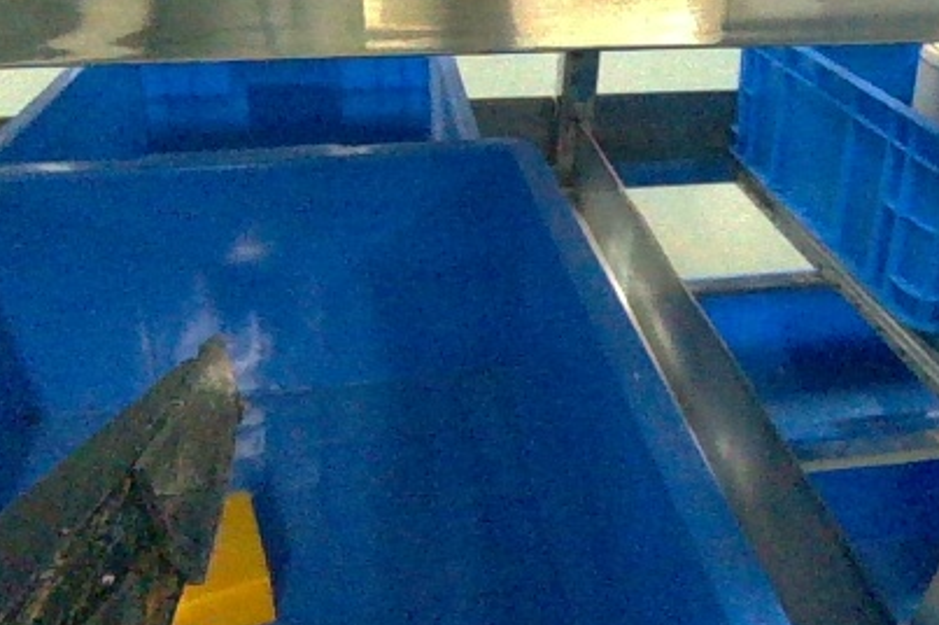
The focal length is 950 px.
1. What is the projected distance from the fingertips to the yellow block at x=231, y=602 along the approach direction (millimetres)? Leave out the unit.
207
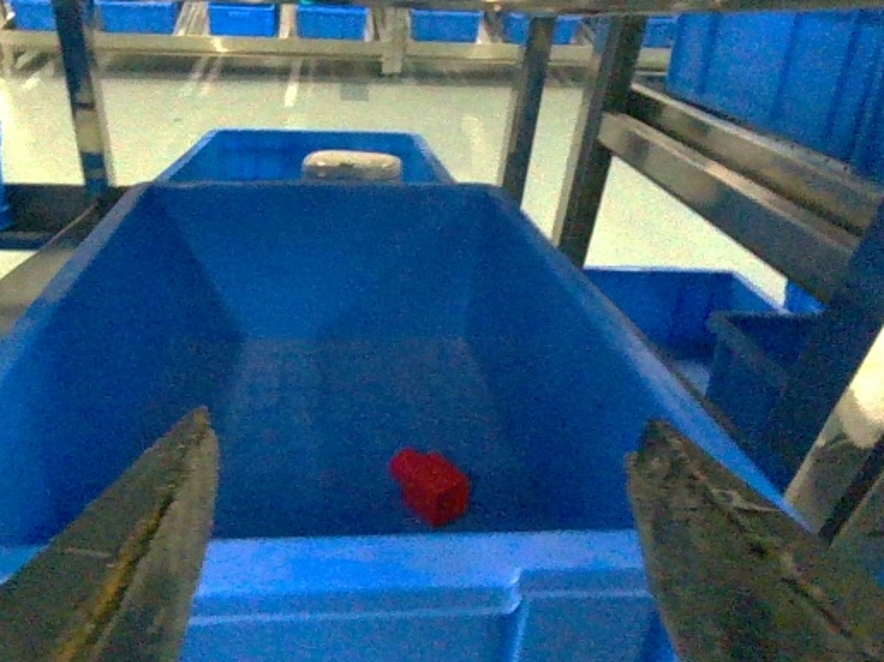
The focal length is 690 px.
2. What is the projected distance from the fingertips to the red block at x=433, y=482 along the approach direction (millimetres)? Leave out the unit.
264
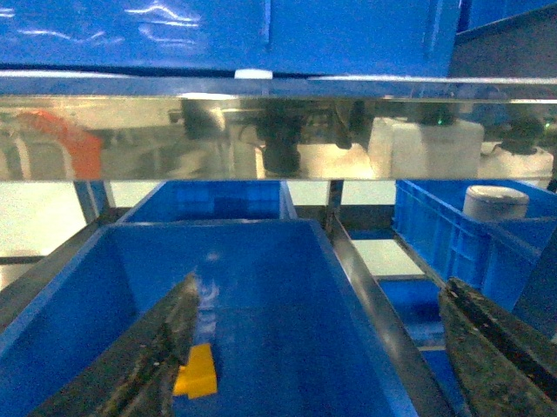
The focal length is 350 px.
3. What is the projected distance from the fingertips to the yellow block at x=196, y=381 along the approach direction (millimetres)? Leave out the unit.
206
